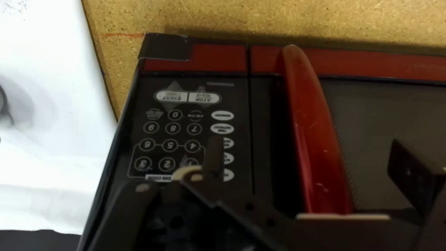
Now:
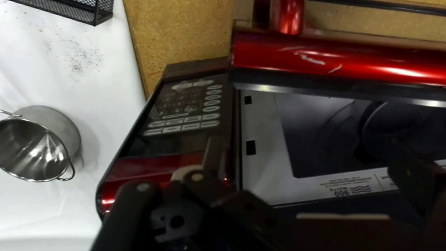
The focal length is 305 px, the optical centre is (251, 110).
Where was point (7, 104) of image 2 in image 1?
out of view
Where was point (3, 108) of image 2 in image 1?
out of view
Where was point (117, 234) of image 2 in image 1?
on the gripper
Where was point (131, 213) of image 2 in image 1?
on the gripper
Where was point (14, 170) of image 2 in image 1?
out of view
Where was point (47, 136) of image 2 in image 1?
out of view
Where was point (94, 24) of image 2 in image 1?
out of view
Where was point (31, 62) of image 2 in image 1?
out of view
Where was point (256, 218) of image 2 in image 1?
on the gripper
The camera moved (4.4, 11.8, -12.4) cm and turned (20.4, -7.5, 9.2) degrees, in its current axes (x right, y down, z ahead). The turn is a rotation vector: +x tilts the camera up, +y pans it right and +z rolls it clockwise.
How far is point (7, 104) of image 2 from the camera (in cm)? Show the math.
Same point in image 1: out of view, so can't triangulate
Depth: about 48.6 cm
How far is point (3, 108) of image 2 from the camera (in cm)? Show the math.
Same point in image 1: out of view, so can't triangulate
Depth: about 48.9 cm
